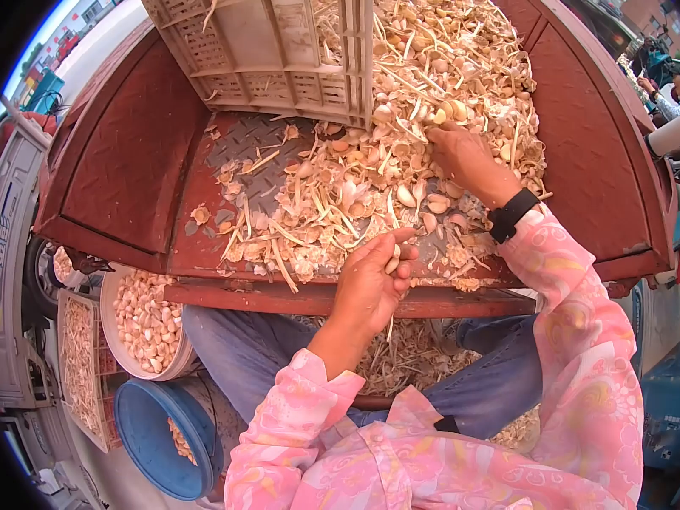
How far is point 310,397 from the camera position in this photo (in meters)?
0.23

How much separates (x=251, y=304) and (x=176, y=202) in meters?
0.21

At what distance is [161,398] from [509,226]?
0.63 meters

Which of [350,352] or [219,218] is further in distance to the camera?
[219,218]

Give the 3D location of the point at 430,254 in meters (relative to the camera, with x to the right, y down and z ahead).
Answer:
(0.122, -0.001, 0.340)

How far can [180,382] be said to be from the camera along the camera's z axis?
1.558 ft

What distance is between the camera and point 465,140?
0.27 meters

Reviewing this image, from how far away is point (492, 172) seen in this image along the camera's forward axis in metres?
0.25

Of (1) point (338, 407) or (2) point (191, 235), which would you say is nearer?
(1) point (338, 407)

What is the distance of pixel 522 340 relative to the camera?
30.1cm

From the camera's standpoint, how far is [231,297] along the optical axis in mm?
335

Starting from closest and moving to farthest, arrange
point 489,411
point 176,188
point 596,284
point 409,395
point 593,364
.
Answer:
point 593,364, point 596,284, point 489,411, point 176,188, point 409,395

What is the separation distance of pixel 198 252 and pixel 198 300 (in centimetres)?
6.9

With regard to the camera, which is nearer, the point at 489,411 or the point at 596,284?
the point at 596,284

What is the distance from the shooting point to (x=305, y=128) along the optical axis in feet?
1.29

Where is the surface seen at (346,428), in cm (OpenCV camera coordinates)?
(0.4, 25.4, 32.4)

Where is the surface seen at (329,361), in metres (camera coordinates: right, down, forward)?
(-0.012, 0.101, 0.235)

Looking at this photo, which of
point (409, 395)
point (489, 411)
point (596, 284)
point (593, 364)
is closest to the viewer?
point (593, 364)

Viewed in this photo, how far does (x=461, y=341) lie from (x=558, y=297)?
419 mm

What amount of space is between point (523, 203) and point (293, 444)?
0.36 m

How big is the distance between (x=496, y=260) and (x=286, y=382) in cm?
32.3

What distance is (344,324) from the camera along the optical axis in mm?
240

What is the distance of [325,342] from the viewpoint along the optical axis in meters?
0.24
